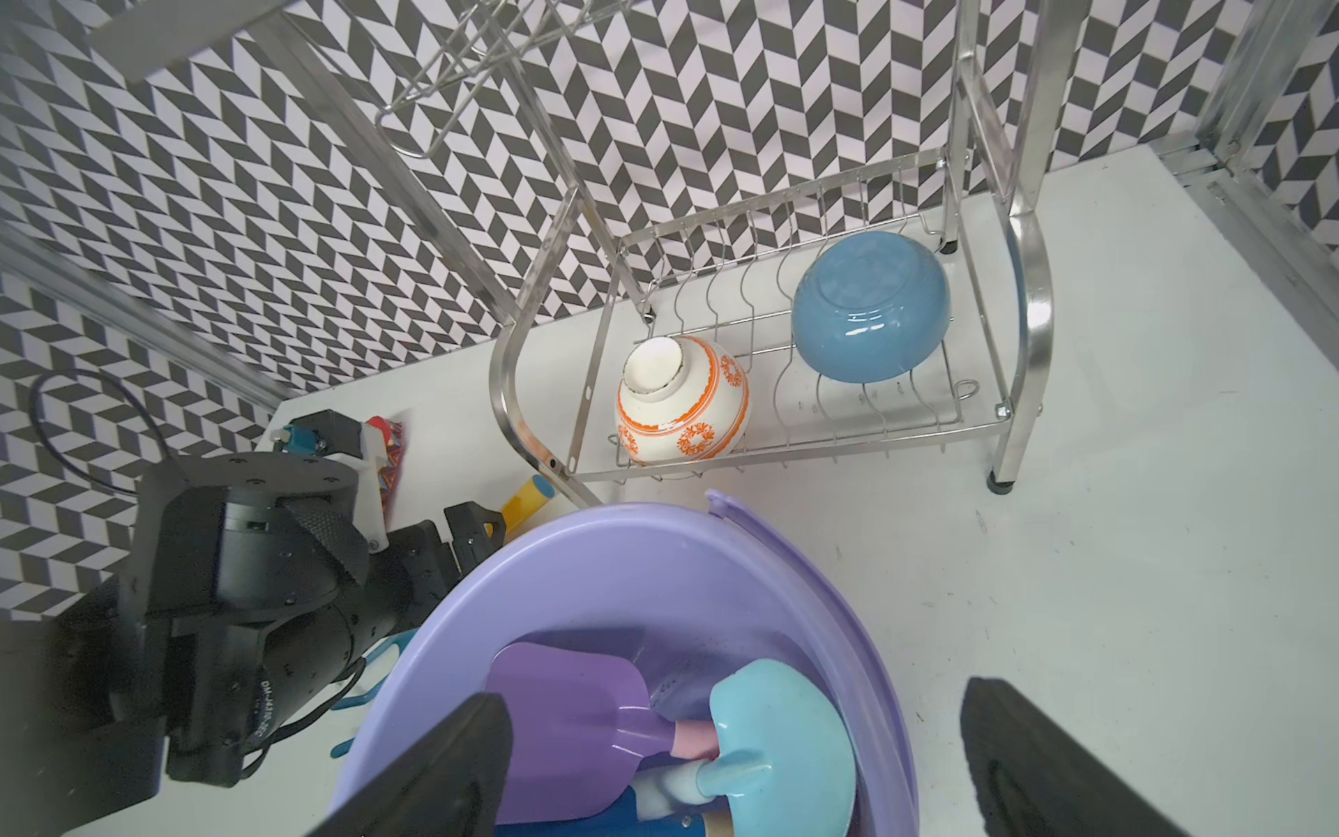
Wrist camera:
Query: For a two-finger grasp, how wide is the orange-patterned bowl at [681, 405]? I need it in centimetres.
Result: 9.6 centimetres
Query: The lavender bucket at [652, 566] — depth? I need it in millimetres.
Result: 224 millimetres
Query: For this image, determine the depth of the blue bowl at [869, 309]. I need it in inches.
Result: 12.1 inches
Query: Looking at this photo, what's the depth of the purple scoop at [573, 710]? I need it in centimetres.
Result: 23.6 centimetres
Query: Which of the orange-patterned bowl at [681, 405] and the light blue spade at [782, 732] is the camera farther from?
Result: the orange-patterned bowl
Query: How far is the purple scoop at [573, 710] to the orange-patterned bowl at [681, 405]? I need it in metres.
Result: 0.179 metres
